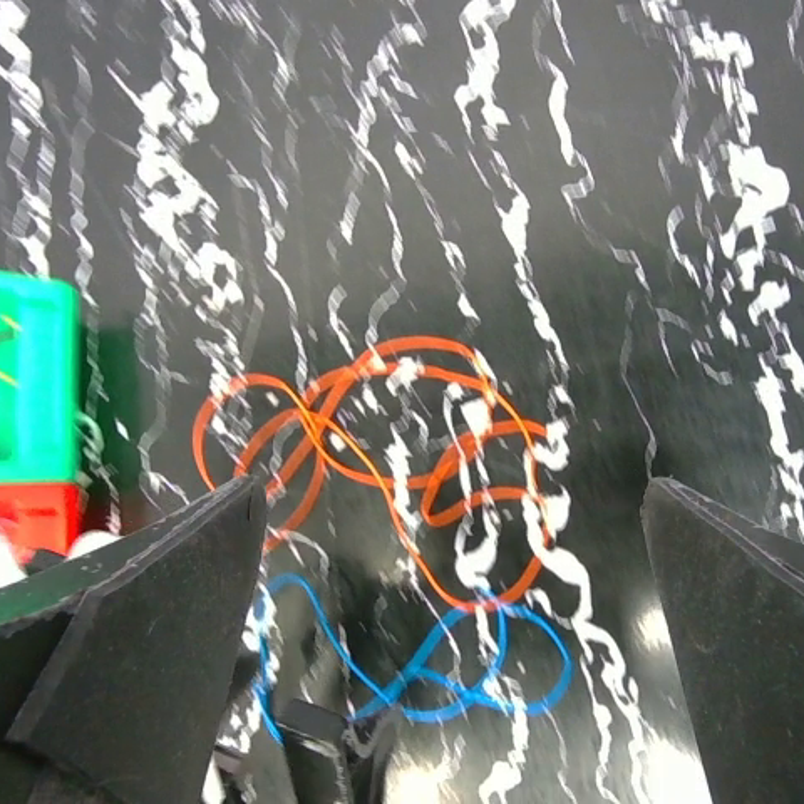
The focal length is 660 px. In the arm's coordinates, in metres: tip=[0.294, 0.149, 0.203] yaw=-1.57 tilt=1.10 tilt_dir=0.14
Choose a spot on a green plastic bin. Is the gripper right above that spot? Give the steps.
Green plastic bin: pixel (39, 411)
Spot straight below the gripper: (559, 525)
Error right in the image: about -0.281 m
Error up in the image: about 0.064 m
Image right, in the arm's axes = (cos(yaw), sin(yaw)) = (cos(-1.57), sin(-1.57)) = (0.001, -1.000)
Image up, in the arm's axes = (-sin(yaw), cos(yaw)) = (1.000, 0.001)
Move = error right * image right + error up * image up = -0.281 * (0.001, -1.000) + 0.064 * (1.000, 0.001) = (0.064, 0.281) m
Goal = tip + move = (0.294, 0.149) + (0.064, 0.281) = (0.358, 0.430) m
Length of the move = sqrt(0.064^2 + 0.281^2) = 0.288 m
Lined up (within 0.02 m)? 0.288 >= 0.02, so no
